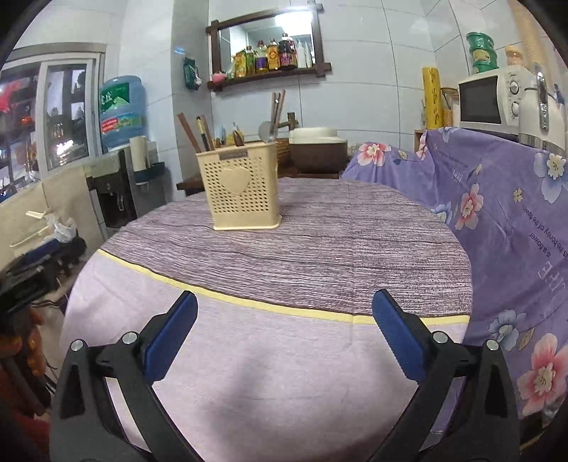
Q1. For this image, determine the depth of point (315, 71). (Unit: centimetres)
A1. ~101.0cm

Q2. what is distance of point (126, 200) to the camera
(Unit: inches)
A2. ~34.4in

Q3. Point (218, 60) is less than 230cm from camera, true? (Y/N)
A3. Y

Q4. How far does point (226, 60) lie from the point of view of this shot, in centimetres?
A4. ~110.0cm

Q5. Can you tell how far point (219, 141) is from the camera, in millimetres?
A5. ~1301mm

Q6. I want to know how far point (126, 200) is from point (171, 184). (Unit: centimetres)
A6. ~29.1cm

